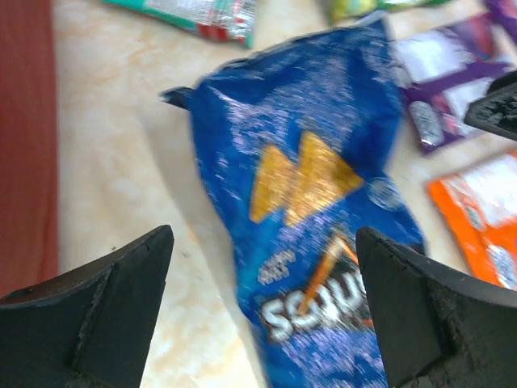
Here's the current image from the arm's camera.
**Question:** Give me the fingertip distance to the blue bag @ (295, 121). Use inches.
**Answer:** approximately 5 inches

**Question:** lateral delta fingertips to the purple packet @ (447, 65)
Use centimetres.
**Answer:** right by 19 centimetres

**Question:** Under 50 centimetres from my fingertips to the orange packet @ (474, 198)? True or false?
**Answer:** true

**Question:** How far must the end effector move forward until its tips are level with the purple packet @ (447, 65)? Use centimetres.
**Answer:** approximately 23 centimetres

